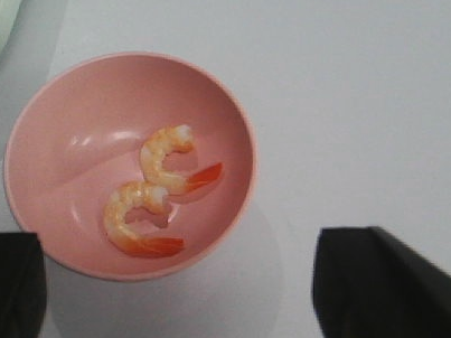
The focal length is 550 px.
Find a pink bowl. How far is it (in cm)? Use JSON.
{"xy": [80, 133], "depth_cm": 33.9}
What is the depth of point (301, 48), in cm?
40.2
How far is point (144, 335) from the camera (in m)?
0.307
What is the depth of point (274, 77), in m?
0.390
